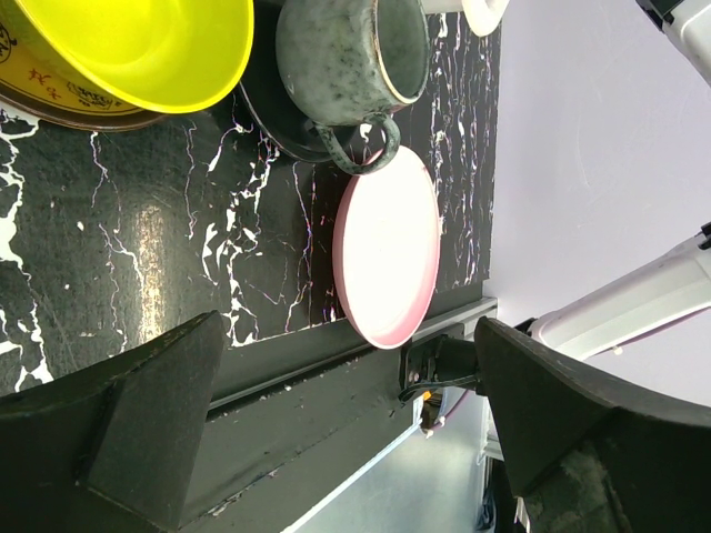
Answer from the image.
hand lined up w/ the black saucer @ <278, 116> to within 0.048 m? Answer yes or no. No.
hand lined up w/ the mug @ <351, 56> to within 0.03 m? Answer yes or no. Yes.
Would a 0.099 m advance of the TCP along its approach vector fall short of the black saucer? Answer yes or no. Yes.
Camera-to-mug @ <351, 56> range? ~0.253 m.
